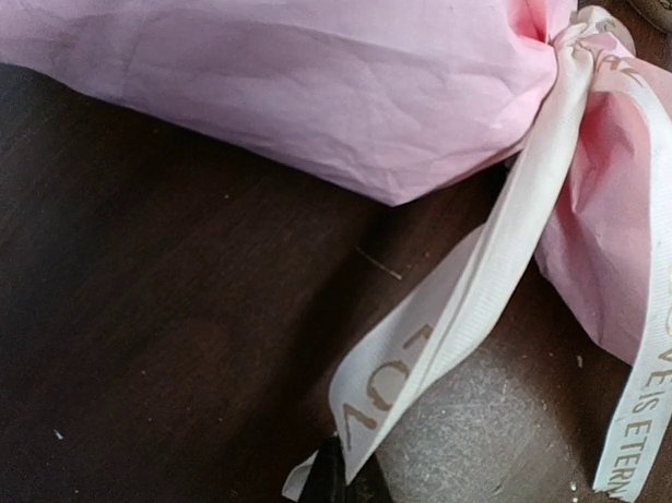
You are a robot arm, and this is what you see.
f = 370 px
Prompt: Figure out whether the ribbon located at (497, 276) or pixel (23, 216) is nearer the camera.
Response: the ribbon located at (497, 276)

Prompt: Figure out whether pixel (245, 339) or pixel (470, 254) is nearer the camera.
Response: pixel (470, 254)

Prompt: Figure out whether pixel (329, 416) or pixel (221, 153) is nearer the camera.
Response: pixel (329, 416)

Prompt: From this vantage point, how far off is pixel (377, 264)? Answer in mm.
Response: 120 mm

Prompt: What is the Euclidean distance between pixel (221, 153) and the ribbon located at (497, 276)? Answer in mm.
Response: 102 mm

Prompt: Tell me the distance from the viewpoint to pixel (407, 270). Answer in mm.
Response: 120 mm

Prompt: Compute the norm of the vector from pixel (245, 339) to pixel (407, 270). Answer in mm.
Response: 57 mm

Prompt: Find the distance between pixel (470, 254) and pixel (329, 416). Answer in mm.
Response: 66 mm

